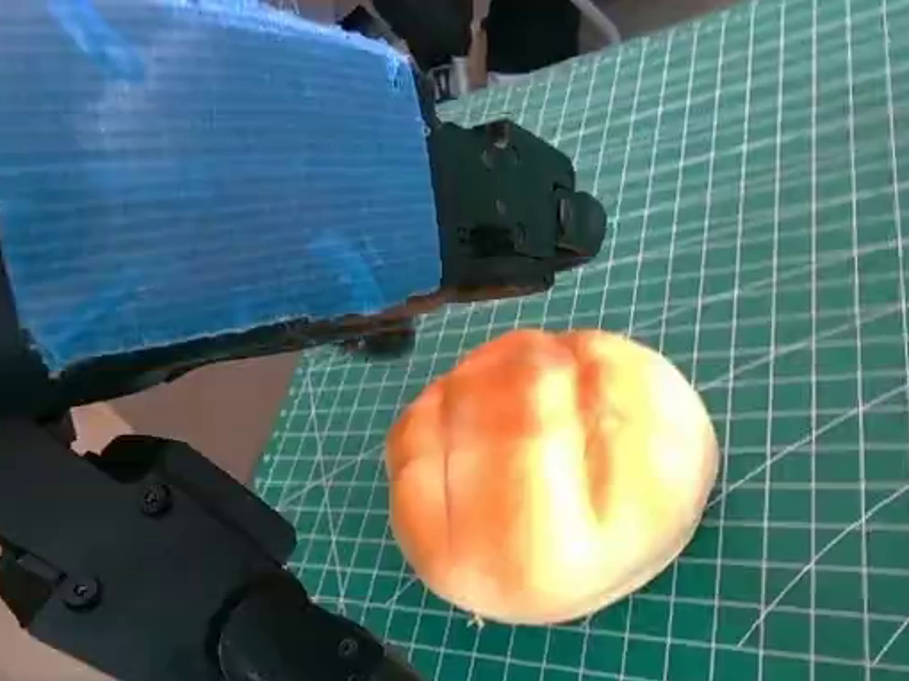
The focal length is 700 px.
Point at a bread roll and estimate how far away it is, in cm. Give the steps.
Location: (553, 475)
Edge pixels: (419, 578), (678, 371)
Size in the image = √((678 - 419)² + (578 - 371)²) = 332 px
Actual size ≈ 7.5 cm
Depth = focal length · actual size / size in the image = 700 · 7.5 / 332 = 15.8 cm
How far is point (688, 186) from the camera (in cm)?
22.6
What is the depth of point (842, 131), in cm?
20.6
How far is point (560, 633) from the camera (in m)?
0.174
